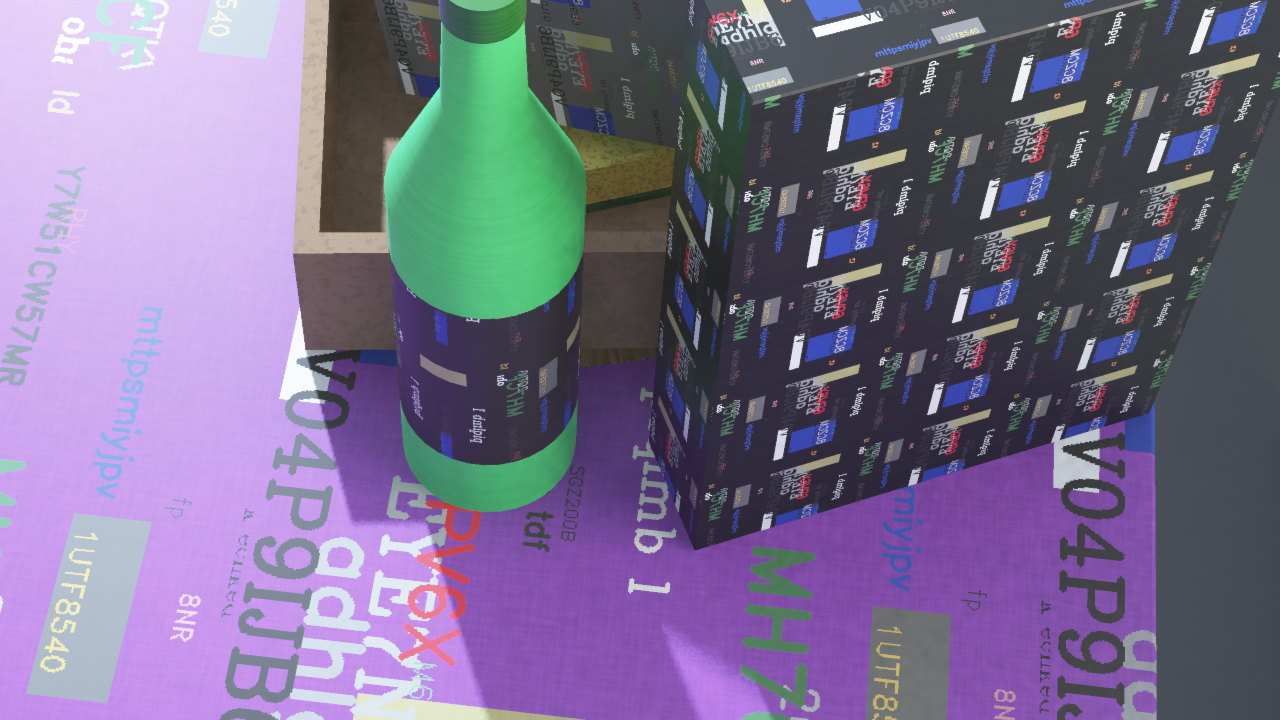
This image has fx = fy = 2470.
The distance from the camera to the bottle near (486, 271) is 36.0 inches.
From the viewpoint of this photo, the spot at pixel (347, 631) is 40.7 inches away.
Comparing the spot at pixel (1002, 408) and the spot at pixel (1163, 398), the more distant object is the spot at pixel (1163, 398).
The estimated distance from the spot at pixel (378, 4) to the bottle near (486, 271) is 9.3 inches.
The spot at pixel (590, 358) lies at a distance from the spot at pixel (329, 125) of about 6.2 inches.
